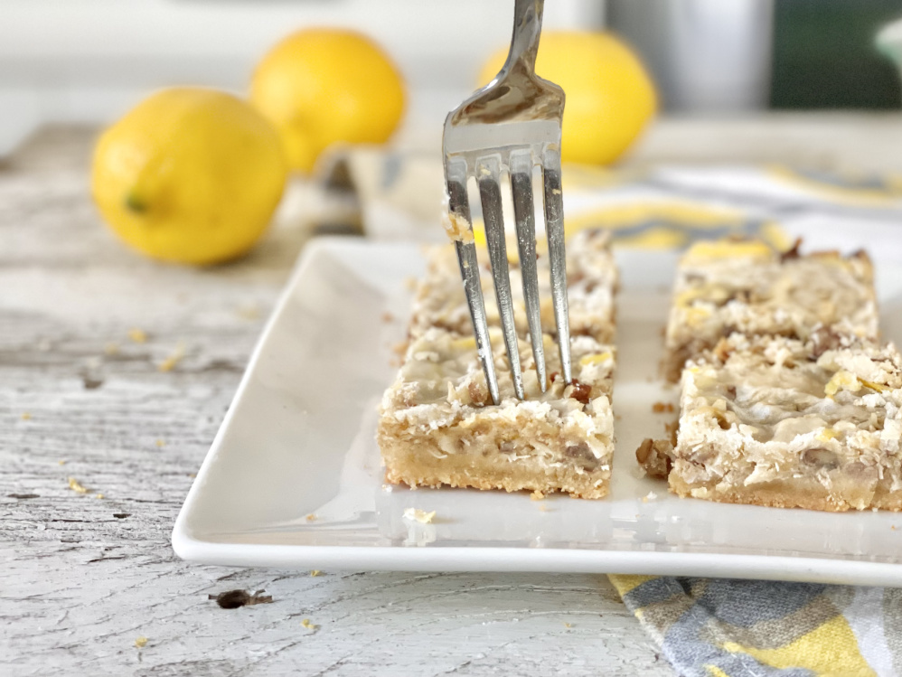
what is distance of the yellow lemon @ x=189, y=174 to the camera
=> The yellow lemon @ x=189, y=174 sits about 20.6 inches away.
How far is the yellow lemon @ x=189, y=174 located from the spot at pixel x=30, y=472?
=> About 5.4 inches apart.
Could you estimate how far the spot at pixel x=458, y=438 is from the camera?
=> Somewhere near 15.6 inches.
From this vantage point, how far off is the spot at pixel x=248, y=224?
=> About 21.5 inches.
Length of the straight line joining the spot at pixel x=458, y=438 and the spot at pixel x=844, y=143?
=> Straight line: 14.8 inches.
